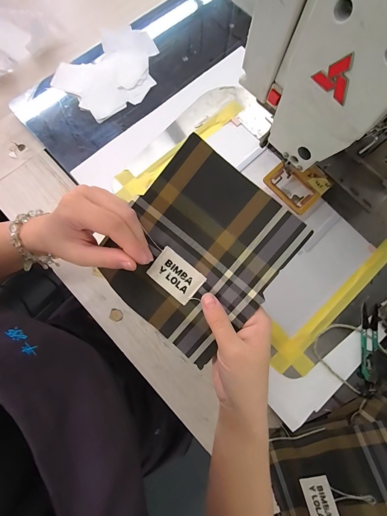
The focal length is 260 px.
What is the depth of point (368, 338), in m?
0.369
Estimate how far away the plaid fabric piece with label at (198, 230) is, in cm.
24.4
